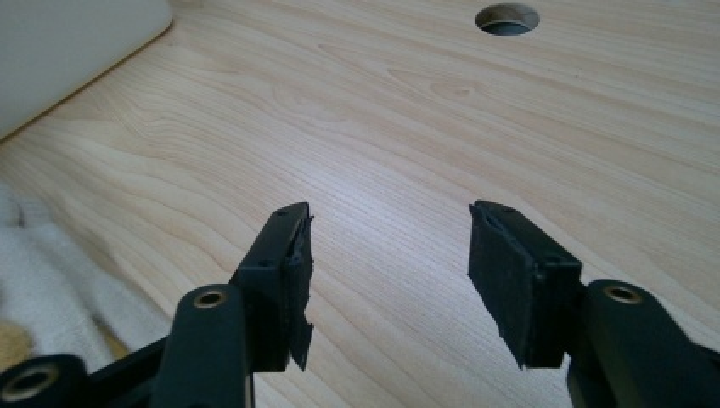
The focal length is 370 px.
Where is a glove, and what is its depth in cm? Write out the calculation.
Location: (43, 281)
Edge pixels: (22, 327), (85, 256)
Apparent size = √((85 - 22)² + (327 - 256)²) = 95 px
Physical size ≈ 4.4 cm
Depth = focal length × physical size / apparent size = 370 × 4.4 / 95 = 17.1 cm
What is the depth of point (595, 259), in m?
0.182
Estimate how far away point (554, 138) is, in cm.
22.8
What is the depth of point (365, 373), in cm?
16.5
